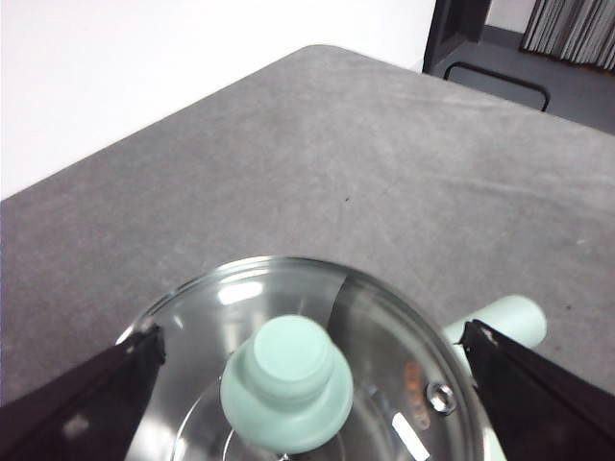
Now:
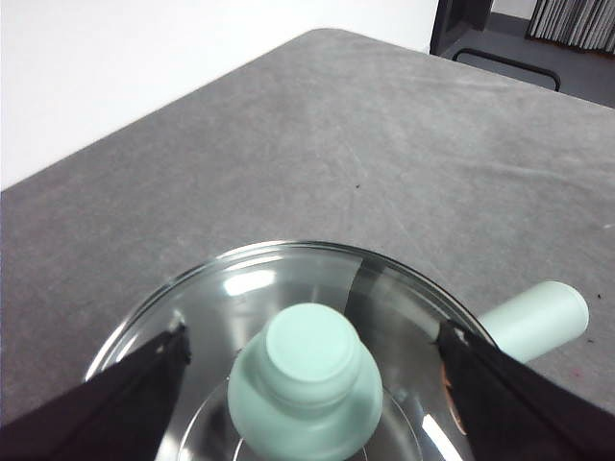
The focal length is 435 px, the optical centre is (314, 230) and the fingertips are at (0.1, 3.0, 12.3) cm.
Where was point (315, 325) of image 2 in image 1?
[295, 334]
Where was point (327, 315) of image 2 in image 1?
[306, 327]
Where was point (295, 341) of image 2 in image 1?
[278, 347]
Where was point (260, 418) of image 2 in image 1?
[248, 410]
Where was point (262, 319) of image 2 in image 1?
[252, 326]
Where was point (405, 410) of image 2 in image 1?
[376, 403]
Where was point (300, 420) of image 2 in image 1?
[281, 412]
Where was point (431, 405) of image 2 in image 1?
[395, 402]
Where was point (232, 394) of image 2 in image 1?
[224, 390]
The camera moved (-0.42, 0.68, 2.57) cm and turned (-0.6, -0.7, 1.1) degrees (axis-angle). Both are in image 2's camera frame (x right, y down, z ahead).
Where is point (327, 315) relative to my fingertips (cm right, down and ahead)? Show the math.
Match in image 1: (306, 327)
Lens distortion: small
With the camera's turn undone = (306, 327) rotated by (0.6, 0.7, -1.1) degrees = (313, 322)
Shift in x = 313 - 327 = -14 px
Pixels from centre = 313 - 314 = -1 px
Depth = (focal length × move right - pixels from centre × move ahead) / shift = (435 × (-0.42) - (-1) × 2.57) / (-14) = (-182.7 - (-2.57)) / (-14) = -180.13 / (-14) = 12.9 cm
Right of the camera = (x - centre x) × depth / focal length = (327 - 314) × 12.9 / 435 = 0.4 cm
Down from the camera = (y - centre y) × depth / focal length = (315 - 230) × 12.9 / 435 = 2.5 cm
Offset = (right, down, depth) - fingertips = (0.4, 2.5, 12.9) - (0.1, 3.0, 12.3) = (0.3, -0.5, 0.6) cm
Is that point where the fingertips would close? maybe
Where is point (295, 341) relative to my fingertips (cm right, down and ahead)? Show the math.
Match in image 1: (278, 347)
Lens distortion: small
With the camera's turn undone = (278, 347) rotated by (0.6, 0.7, -1.1) degrees = (286, 343)
Shift in x = 286 - 295 = -9 px, too small to triangulate
Depth ≈ 12.8 cm
Right of the camera = (x - centre x) × depth / focal length = (295 - 314) × 12.8 / 435 = -0.6 cm
Down from the camera = (y - centre y) × depth / focal length = (341 - 230) × 12.8 / 435 = 3.3 cm
Offset = (right, down, depth) - fingertips = (-0.6, 3.3, 12.8) - (0.1, 3.0, 12.3) = (-0.7, 0.3, 0.5) cm
Is that point where the fingertips would close? yes
